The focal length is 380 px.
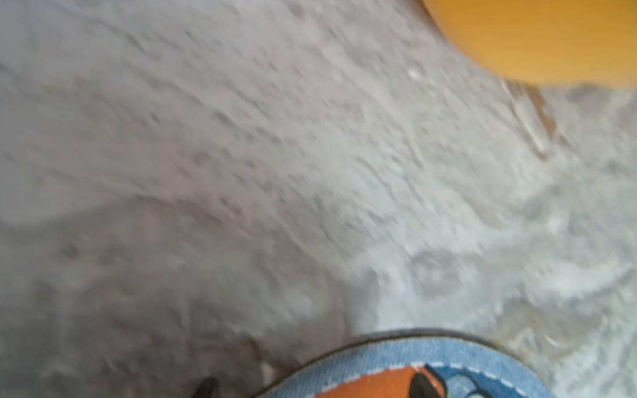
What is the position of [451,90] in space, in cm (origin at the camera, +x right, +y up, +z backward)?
(3.9, 3.0, -11.0)

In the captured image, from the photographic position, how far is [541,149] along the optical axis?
0.124 m

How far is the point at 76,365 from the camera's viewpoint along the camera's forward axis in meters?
0.087

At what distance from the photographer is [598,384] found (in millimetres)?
148

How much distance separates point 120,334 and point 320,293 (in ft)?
0.161

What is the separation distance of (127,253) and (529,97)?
0.405ft

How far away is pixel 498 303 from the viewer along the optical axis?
0.126 meters

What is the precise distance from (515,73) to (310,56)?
54 millimetres

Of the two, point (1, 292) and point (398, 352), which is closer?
point (1, 292)

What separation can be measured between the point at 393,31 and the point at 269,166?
4.9 cm

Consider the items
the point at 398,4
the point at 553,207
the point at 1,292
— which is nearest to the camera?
the point at 1,292

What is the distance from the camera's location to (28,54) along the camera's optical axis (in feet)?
0.248

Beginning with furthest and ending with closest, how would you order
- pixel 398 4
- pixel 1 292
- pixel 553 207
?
1. pixel 553 207
2. pixel 398 4
3. pixel 1 292

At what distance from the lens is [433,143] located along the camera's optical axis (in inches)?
4.33

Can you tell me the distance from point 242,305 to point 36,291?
4.5 centimetres

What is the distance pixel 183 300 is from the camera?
0.304 feet

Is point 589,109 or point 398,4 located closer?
point 398,4

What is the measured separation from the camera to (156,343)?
9.2 centimetres

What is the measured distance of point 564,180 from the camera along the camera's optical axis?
129mm

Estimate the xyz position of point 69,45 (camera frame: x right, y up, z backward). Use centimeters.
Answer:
(-5.3, 3.0, -7.8)

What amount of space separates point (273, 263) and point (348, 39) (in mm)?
58

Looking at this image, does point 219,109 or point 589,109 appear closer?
point 219,109

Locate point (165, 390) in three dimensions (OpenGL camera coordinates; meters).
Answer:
(-0.037, -0.043, -0.094)
